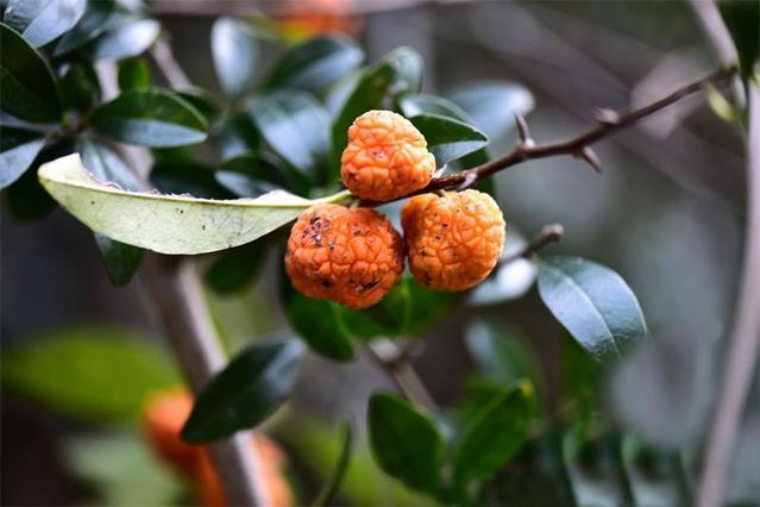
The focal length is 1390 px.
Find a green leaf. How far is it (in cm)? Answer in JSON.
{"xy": [169, 212], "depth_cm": 28.4}
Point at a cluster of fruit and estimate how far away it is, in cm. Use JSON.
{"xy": [371, 237], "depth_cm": 28.7}
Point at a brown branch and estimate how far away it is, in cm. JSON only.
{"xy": [565, 144], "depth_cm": 30.8}
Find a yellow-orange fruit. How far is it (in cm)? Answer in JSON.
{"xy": [344, 255], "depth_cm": 28.3}
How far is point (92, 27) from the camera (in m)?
0.336
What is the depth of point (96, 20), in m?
0.339
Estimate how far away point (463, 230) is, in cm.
28.5
